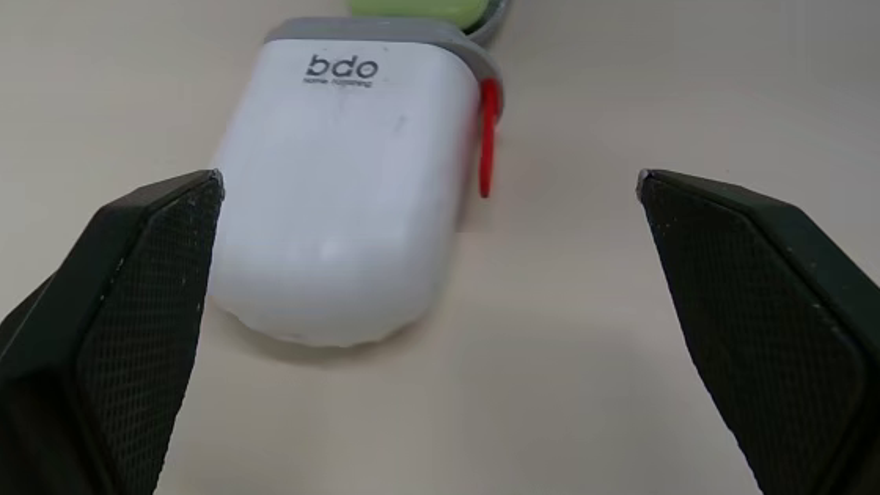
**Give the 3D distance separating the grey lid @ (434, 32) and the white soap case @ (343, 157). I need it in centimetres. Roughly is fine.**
5 centimetres

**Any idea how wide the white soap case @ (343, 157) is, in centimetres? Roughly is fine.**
7 centimetres

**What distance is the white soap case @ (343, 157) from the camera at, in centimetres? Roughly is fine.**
15 centimetres

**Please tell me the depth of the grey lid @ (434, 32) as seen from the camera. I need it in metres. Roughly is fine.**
0.17 metres

